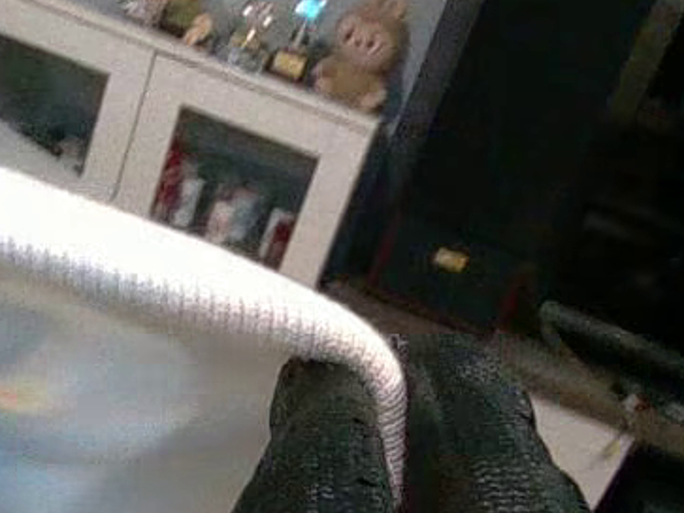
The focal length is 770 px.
- How far from the camera would you say the spot at 366,136 is?
(A) 276.3 cm
(B) 183.5 cm
(C) 121.9 cm
- (C)
- need distance the spot at 342,325 to the spot at 21,187
(A) 3.6 cm
(B) 1.8 cm
- (A)
- What's the as-the-crow-flies distance from the spot at 451,432 to the spot at 366,136?
(A) 527.7 cm
(B) 1122.9 cm
(C) 116.6 cm
(D) 248.0 cm
- (C)
- What's the depth to the spot at 174,161?
(A) 129.8 cm
(B) 87.3 cm
(C) 58.8 cm
- (A)
- If I'm looking through this camera, how far away is the spot at 451,432?
(A) 2.9 cm
(B) 7.2 cm
(C) 4.6 cm
- (B)
- Give me the direct distance from the spot at 174,161 to the spot at 193,395.
(A) 124.1 cm
(B) 322.6 cm
(C) 200.1 cm
(D) 77.0 cm
- (A)
